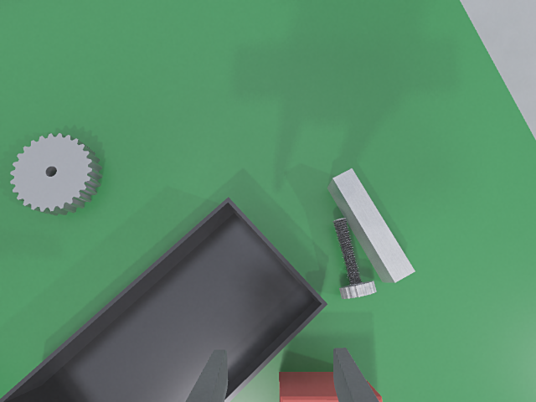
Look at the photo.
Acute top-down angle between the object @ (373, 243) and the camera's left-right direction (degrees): 62
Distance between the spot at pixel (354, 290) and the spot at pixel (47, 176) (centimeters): 19
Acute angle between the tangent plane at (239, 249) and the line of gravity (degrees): 90
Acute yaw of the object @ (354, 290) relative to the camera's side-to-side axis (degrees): 78
